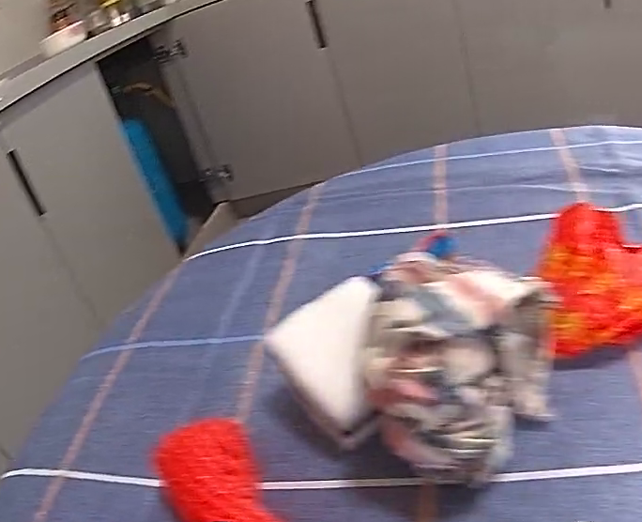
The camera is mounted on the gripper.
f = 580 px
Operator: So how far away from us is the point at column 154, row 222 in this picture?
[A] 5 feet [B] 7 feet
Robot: [A] 5 feet
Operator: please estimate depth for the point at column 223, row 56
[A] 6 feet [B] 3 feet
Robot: [A] 6 feet
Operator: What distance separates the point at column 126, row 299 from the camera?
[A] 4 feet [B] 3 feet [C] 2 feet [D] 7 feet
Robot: [A] 4 feet
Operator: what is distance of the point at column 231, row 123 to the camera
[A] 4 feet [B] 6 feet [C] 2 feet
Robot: [B] 6 feet
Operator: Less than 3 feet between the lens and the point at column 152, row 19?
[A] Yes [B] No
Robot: [B] No
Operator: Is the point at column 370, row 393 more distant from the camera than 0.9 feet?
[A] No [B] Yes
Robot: [A] No
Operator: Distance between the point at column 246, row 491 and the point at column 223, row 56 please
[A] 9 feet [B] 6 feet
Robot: [B] 6 feet
